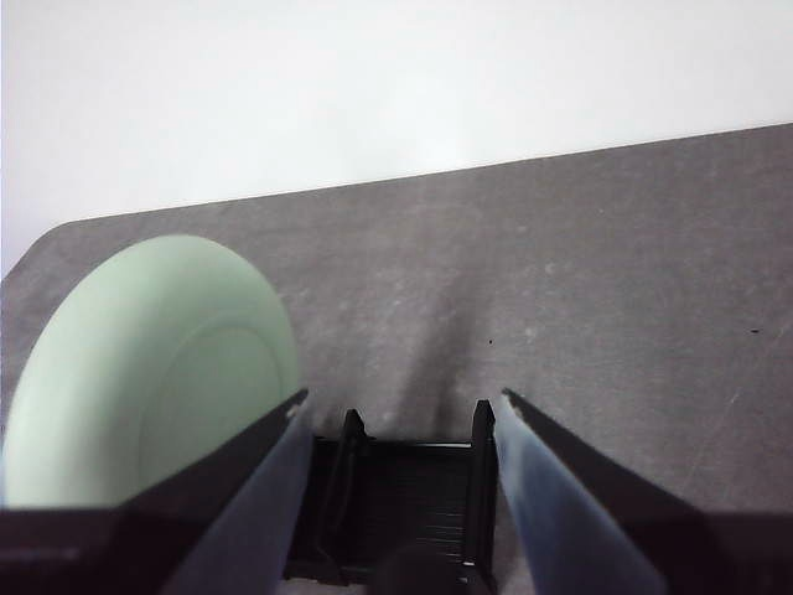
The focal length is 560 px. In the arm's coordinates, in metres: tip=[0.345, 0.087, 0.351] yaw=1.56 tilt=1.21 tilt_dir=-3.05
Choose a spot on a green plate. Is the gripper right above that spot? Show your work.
Green plate: pixel (150, 373)
Spot straight below the gripper: below the picture
Gap right in the picture ≈ -0.147 m
Gap up in the picture ≈ 0.102 m
Picture right, in the arm's axes = (cos(yaw), sin(yaw)) = (cos(1.56), sin(1.56)) = (0.011, 1.000)
Picture up, in the arm's axes = (-sin(yaw), cos(yaw)) = (-1.000, 0.011)
Move = gap right * picture right + gap up * picture up = -0.147 * (0.011, 1.000) + 0.102 * (-1.000, 0.011) = (-0.104, -0.146) m
New position = tip + move = (0.345, 0.087) + (-0.104, -0.146) = (0.241, -0.059) m
Distance to move = sqrt((-0.104)^2 + (-0.146)^2) = 0.179 m
Lined up (within 0.02 m)? 0.179 >= 0.02, so no
